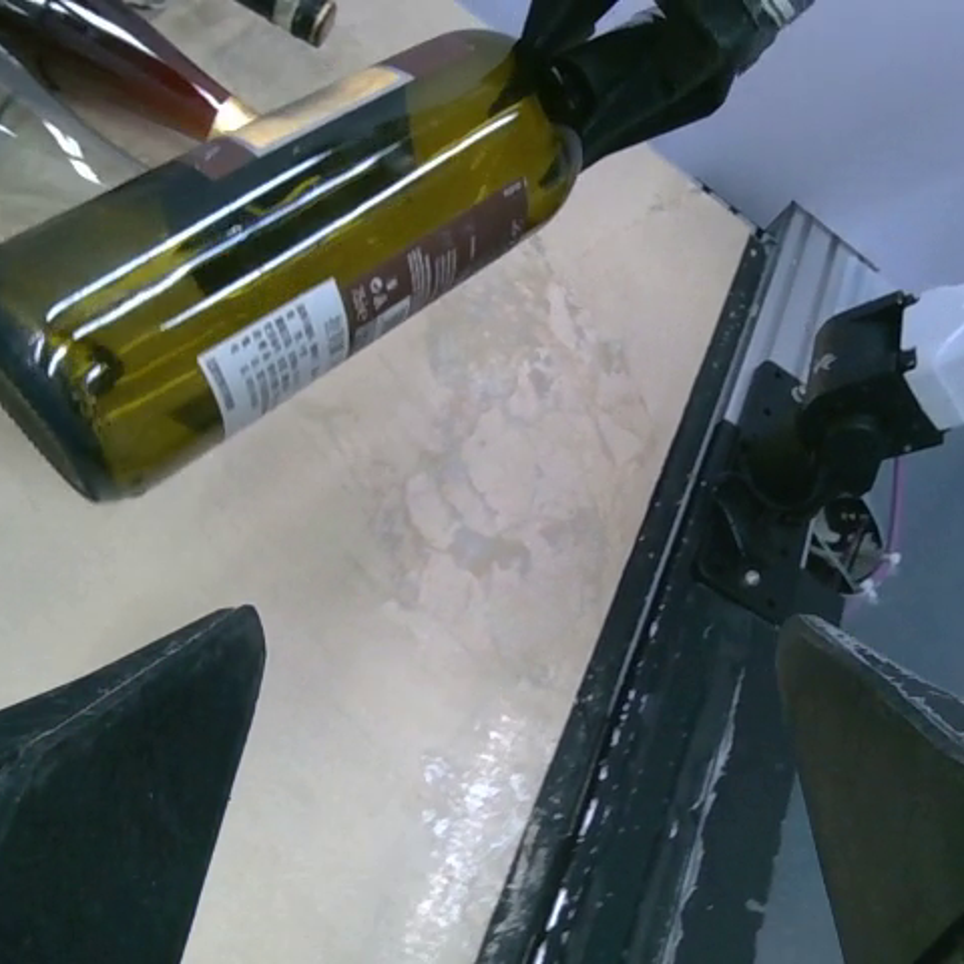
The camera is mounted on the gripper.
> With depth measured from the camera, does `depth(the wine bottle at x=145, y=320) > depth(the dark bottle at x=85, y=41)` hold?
no
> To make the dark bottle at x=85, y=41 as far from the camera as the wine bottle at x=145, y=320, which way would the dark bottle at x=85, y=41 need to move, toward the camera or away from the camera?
toward the camera
